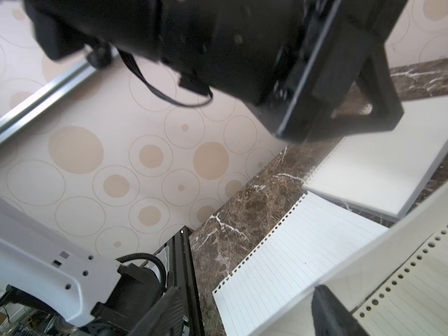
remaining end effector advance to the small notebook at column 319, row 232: 19.6 centimeters
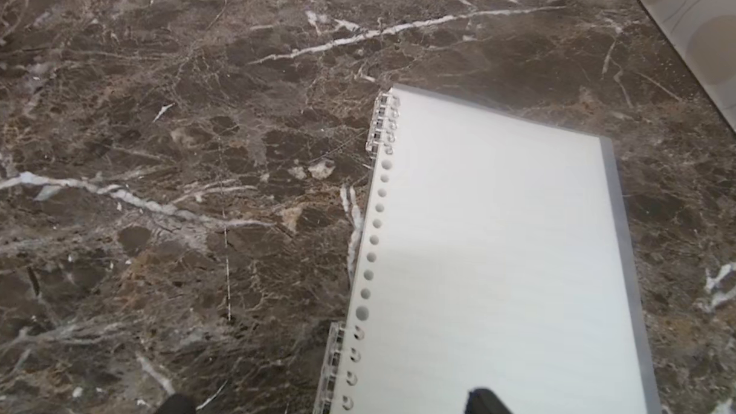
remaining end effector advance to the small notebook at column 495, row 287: 10.9 centimeters
